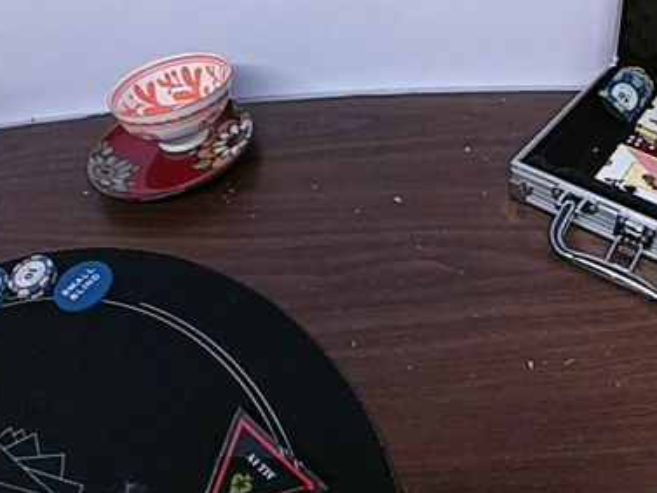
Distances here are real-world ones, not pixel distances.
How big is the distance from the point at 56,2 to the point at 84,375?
0.41 meters

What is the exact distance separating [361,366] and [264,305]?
0.261ft

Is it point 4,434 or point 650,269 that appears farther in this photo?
point 650,269

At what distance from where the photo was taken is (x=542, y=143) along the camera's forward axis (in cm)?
42.6

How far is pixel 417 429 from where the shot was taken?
309mm

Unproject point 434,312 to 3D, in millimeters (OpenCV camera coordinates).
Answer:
(66, 42, 366)

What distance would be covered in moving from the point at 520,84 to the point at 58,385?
50.8cm

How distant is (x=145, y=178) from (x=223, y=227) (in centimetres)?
10.9

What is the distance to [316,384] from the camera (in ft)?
1.10

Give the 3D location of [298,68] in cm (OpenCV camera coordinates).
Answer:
(-3.2, -18.1, 58.8)

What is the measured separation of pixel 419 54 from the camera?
564mm

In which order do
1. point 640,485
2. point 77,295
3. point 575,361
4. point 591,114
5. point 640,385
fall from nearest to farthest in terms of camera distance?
point 640,485, point 640,385, point 575,361, point 77,295, point 591,114

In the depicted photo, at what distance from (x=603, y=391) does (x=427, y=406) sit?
102 millimetres

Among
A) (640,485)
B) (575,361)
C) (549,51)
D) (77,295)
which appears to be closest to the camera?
(640,485)

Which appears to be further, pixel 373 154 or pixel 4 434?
pixel 373 154

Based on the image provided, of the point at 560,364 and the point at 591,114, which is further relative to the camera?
the point at 591,114

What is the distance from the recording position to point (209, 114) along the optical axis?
1.606 feet

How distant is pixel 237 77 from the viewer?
602 mm

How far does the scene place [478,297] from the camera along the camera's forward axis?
14.54 inches

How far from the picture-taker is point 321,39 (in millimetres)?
563

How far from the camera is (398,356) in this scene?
34.6cm

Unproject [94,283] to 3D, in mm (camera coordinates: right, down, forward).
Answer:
(-173, 28, 415)

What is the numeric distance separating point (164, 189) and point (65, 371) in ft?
0.59
